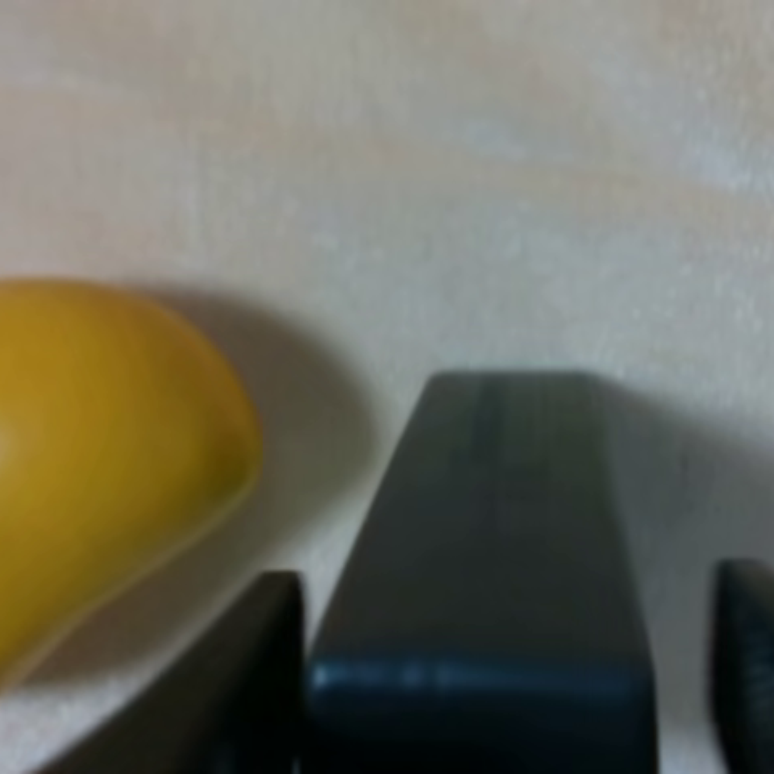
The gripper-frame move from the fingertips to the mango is 6.0 cm to the left, 1.0 cm up and 4.0 cm forward.
